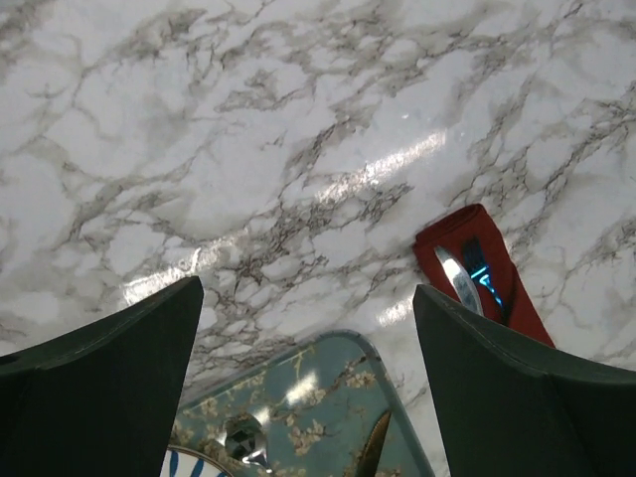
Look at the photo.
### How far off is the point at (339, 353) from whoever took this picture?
16.0 inches

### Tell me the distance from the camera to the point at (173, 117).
15.1 inches

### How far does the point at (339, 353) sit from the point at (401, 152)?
8.8 inches

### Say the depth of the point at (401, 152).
16.6 inches

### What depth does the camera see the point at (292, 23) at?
15.8 inches

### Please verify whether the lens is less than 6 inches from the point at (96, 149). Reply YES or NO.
NO

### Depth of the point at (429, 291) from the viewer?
5.3 inches

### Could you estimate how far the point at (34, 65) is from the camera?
14.2 inches

